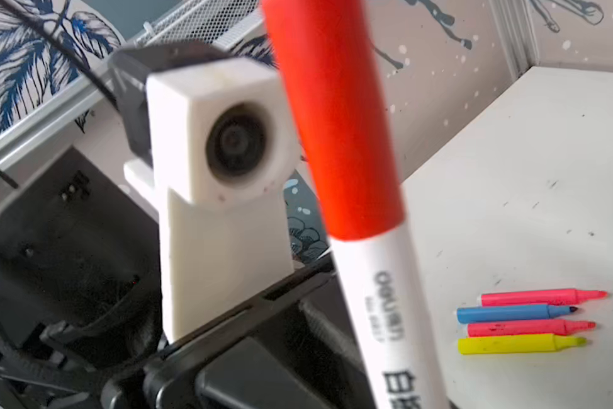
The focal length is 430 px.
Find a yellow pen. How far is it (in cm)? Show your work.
Pixel: (535, 342)
Opposite edges: (458, 345), (586, 341)
Size in the image = √((586 − 458)² + (345 − 341)²) = 128 px
True size ≈ 11.8 cm
Distance from the camera = focal length × true size ÷ size in the image = 430 × 11.8 ÷ 128 = 39.6 cm
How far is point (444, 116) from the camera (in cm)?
78.7
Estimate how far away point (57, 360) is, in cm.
21.1
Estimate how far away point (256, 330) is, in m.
0.134
